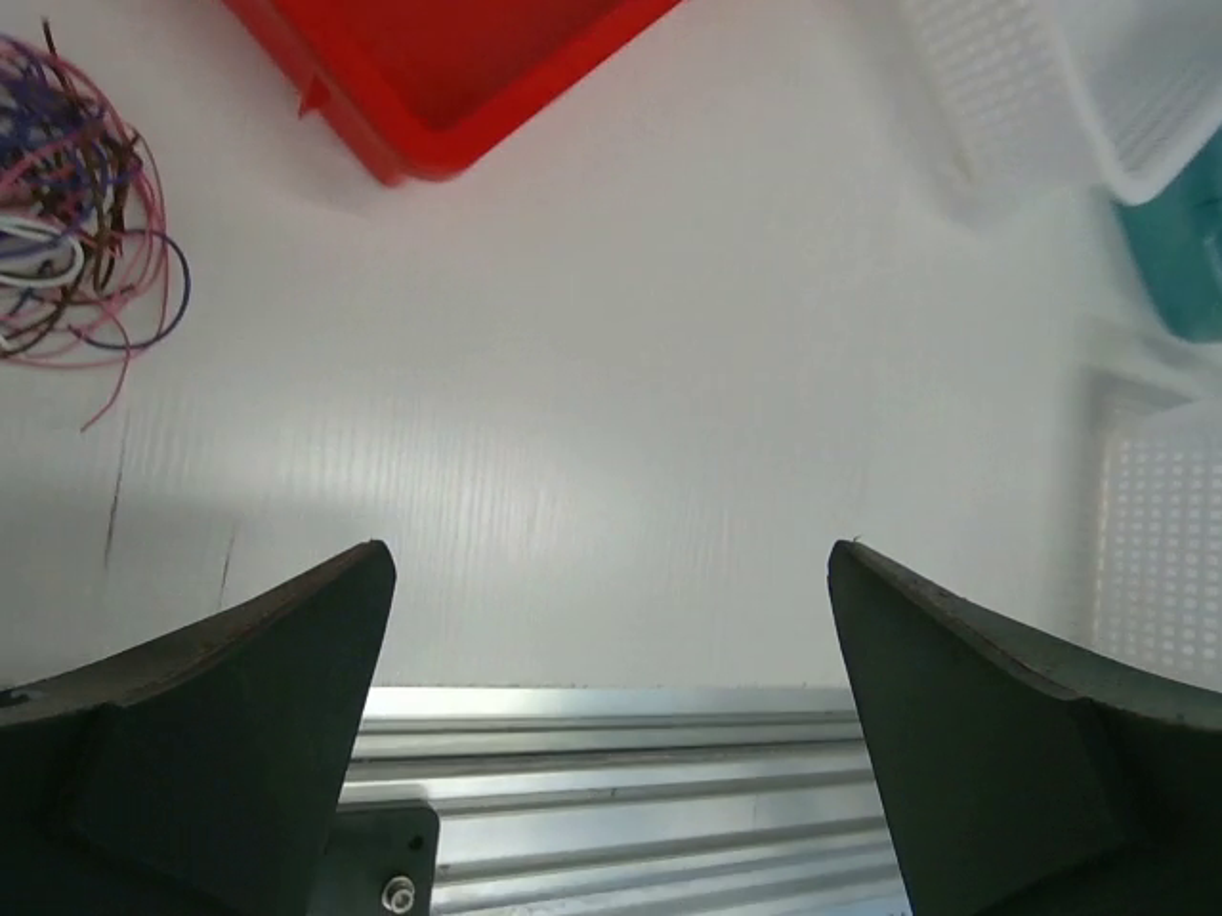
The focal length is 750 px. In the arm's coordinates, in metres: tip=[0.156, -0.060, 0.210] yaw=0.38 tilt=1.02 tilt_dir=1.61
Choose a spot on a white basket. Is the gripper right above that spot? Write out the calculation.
White basket: at (1058, 94)
Going straight down, the gripper lands at: (368, 534)
Offset right in the picture ≈ 0.339 m
Offset up in the picture ≈ 0.236 m
Picture right, in the arm's axes = (cos(yaw), sin(yaw)) = (cos(0.38), sin(0.38)) = (0.929, 0.371)
Picture up, in the arm's axes = (-sin(yaw), cos(yaw)) = (-0.371, 0.929)
Move = offset right × picture right + offset up × picture up = 0.339 × (0.929, 0.371) + 0.236 × (-0.371, 0.929) = (0.227, 0.345) m
Target = tip + move = (0.156, -0.060) + (0.227, 0.345) = (0.383, 0.285) m
Length of the move = √(0.227² + 0.345²) = 0.413 m
Lined up (within 0.02 m)? 0.413 ≥ 0.02, so no
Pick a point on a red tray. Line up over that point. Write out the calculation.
Red tray: at (422, 84)
Going straight down, the gripper lands at: (368, 534)
Offset right in the picture ≈ 0.019 m
Offset up in the picture ≈ 0.208 m
Picture right, in the arm's axes = (cos(yaw), sin(yaw)) = (cos(0.38), sin(0.38)) = (0.929, 0.371)
Picture up, in the arm's axes = (-sin(yaw), cos(yaw)) = (-0.371, 0.929)
Move = offset right × picture right + offset up × picture up = 0.019 × (0.929, 0.371) + 0.208 × (-0.371, 0.929) = (-0.060, 0.200) m
Target = tip + move = (0.156, -0.060) + (-0.060, 0.200) = (0.096, 0.140) m
Length of the move = √((-0.060)² + 0.200²) = 0.209 m
Lined up already (within 0.02 m)? 0.209 ≥ 0.02, so no
